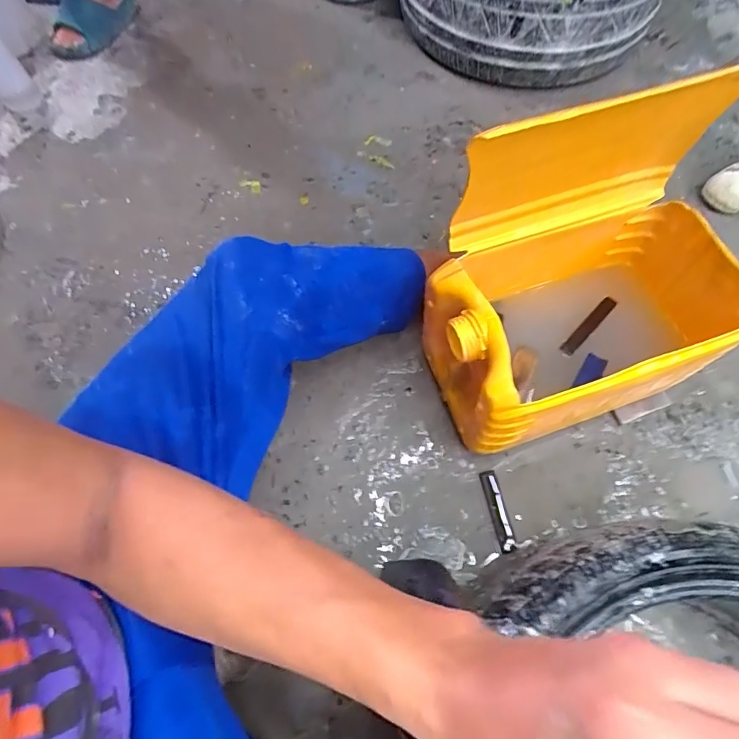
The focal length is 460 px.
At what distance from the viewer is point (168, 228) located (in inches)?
38.12

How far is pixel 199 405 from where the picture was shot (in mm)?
473

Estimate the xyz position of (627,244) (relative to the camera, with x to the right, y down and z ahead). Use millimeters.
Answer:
(418, -202, 708)

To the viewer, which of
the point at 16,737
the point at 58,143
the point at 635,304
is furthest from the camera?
the point at 58,143

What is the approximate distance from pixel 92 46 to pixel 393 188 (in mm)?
896

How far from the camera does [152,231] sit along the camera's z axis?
96.9cm

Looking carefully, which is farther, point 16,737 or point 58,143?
point 58,143

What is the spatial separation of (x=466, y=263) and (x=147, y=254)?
658mm

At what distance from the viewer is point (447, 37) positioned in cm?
102.3

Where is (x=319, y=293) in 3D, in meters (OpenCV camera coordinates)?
(-0.060, -0.094, 0.570)

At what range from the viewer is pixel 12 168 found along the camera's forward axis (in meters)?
1.048

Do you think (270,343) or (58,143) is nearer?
(270,343)

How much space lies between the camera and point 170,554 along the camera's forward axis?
0.870 feet

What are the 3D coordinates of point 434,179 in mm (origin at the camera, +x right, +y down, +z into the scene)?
(148, -424, 1004)

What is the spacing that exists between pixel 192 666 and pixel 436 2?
1.210 meters

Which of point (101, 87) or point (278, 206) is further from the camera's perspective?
point (101, 87)

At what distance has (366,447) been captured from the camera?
753 mm

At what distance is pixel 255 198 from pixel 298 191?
0.091 m

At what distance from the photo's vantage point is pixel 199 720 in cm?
33.6

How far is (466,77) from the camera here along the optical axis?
1108mm

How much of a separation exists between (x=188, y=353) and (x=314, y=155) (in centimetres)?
70.5

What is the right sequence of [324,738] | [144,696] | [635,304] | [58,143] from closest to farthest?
[144,696] → [324,738] → [635,304] → [58,143]

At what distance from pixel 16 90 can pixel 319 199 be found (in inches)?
30.34
